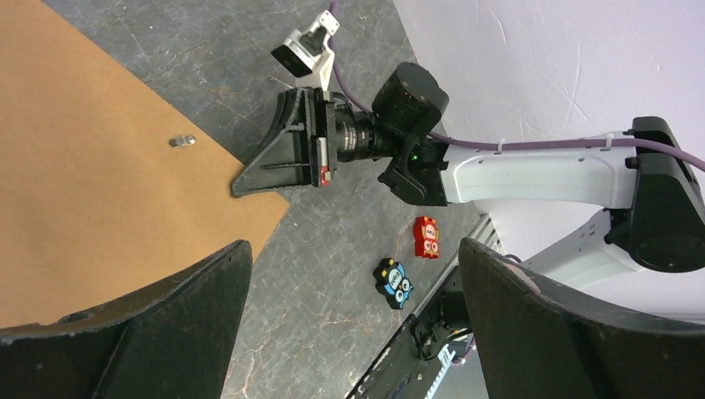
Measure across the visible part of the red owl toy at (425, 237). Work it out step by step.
True span ~ 7.2 cm
Endpoints: (424, 216), (427, 257)
Span in pixels = sqrt((427 - 424)**2 + (257 - 216)**2) = 41 px
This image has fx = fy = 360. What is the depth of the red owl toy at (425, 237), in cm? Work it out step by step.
Distance from the camera = focal length * true span / span in pixels = 360 * 7.2 / 41 = 63.2 cm
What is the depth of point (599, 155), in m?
0.33
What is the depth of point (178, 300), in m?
0.09
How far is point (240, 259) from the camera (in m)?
0.13
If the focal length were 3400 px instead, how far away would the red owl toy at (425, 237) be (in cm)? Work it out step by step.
Distance from the camera = focal length * true span / span in pixels = 3400 * 7.2 / 41 = 597.1 cm
